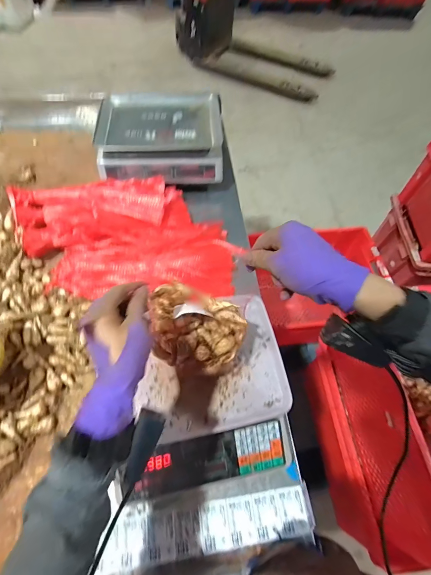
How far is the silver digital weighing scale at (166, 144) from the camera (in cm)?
81.7
